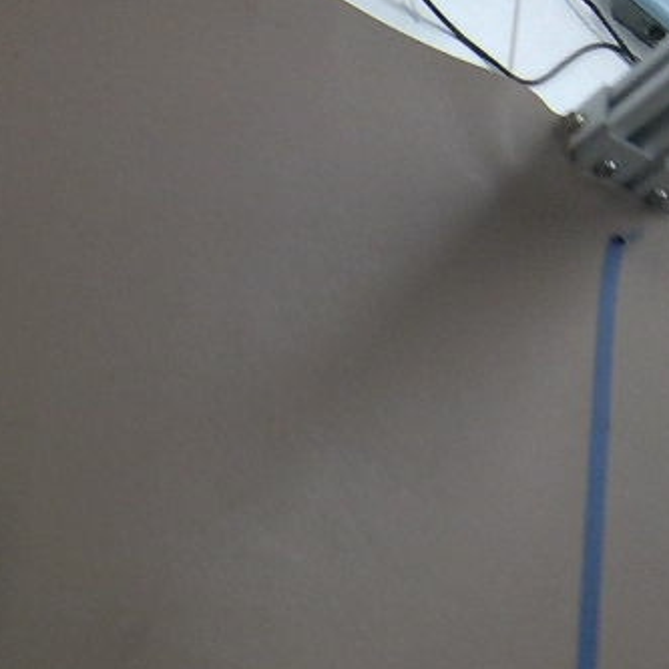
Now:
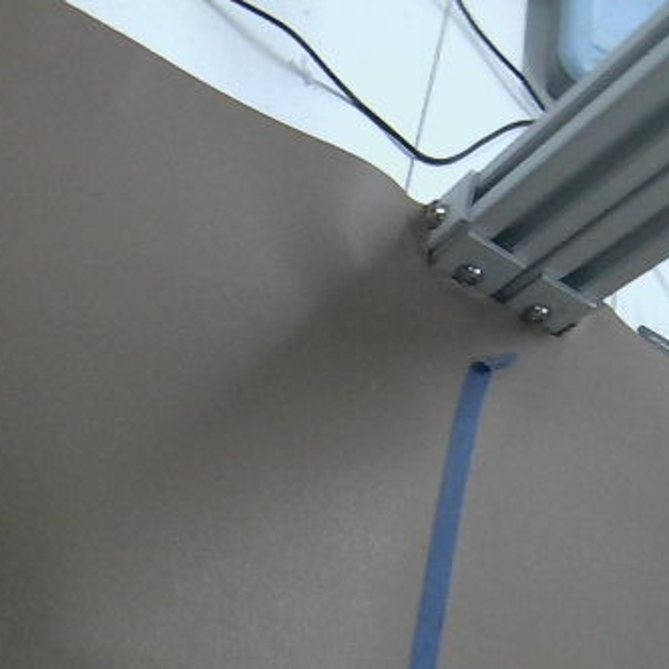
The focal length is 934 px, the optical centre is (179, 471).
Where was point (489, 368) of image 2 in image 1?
[624, 241]
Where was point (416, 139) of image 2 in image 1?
[510, 64]
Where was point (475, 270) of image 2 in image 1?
[610, 163]
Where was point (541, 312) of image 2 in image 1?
[661, 195]
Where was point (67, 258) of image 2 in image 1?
[317, 168]
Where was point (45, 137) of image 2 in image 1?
[287, 76]
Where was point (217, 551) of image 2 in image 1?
[451, 380]
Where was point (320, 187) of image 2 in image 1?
[483, 105]
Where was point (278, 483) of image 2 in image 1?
[485, 331]
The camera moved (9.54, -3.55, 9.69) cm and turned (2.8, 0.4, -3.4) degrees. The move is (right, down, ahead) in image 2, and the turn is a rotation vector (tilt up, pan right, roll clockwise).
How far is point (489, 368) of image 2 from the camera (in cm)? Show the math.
Same point in image 1: (624, 241)
Lens distortion: small
Without the rotation = (624, 241) rotated by (-2.8, -0.4, 3.4) degrees = (623, 316)
Shift in x = 623 − 489 = 134 px
Pixels from centre = 623 − 179 = 444 px
Depth = (focal length × move right − pixels from centre × move ahead) / shift = (934 × 9.54 − 444 × 9.69) / 134 = (8910.36 − 4302.36) / 134 = 4608 / 134 = 34.4 cm
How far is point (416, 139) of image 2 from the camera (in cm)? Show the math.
Same point in image 1: (510, 64)
Lens distortion: small
Without the rotation = (510, 64) rotated by (-2.8, -0.4, 3.4) degrees = (518, 138)
Shift in x = 518 − 416 = 102 px
Pixels from centre = 518 − 179 = 339 px
Depth = (focal length × move right − pixels from centre × move ahead) / shift = (934 × 9.54 − 339 × 9.69) / 102 = (8910.36 − 3284.91) / 102 = 5625.45 / 102 = 55.2 cm
